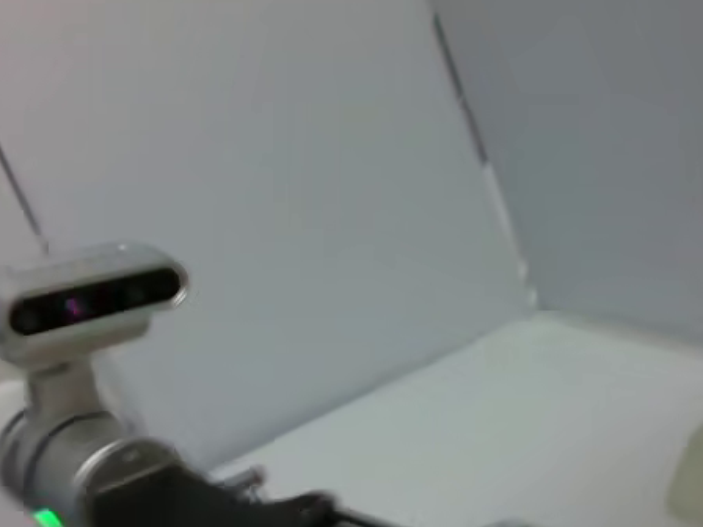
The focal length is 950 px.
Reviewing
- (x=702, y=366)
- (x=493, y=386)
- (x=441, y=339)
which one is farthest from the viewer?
(x=441, y=339)

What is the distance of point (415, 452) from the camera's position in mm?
737

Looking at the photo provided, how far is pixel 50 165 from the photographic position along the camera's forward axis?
81.8 centimetres

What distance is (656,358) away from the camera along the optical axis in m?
0.734

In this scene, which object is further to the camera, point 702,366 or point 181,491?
point 702,366

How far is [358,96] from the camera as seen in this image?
885 mm

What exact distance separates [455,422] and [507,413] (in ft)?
0.149

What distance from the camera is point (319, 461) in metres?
0.792

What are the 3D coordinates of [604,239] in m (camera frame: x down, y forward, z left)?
(-0.020, 0.793, -0.213)

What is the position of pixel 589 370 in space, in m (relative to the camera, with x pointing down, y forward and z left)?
(0.087, 0.760, -0.192)

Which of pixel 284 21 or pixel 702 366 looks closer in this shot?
pixel 702 366

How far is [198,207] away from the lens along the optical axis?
85.5 centimetres

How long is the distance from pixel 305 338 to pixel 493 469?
0.285 m

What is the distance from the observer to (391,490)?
69.3cm

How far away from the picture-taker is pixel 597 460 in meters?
0.619

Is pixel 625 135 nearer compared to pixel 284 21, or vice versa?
pixel 625 135

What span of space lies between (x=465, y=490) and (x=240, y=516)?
0.288 m

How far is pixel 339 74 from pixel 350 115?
3.8cm

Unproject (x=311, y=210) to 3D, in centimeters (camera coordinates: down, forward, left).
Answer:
(-4.9, 88.4, 3.7)

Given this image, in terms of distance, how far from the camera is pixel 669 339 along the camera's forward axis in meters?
0.761

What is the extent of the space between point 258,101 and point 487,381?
0.322m

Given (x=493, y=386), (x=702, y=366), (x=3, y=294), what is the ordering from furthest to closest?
(x=493, y=386), (x=702, y=366), (x=3, y=294)

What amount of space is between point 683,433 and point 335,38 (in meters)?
0.471
